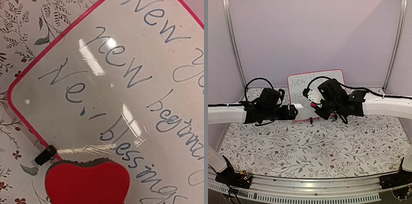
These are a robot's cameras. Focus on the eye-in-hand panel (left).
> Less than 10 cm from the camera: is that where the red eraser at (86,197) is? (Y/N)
Y
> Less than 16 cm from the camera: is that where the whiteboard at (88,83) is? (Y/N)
N
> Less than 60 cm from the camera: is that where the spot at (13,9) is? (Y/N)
Y
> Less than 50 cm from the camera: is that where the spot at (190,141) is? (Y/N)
Y
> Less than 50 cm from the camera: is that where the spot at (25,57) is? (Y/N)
Y
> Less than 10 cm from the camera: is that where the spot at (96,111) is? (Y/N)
N
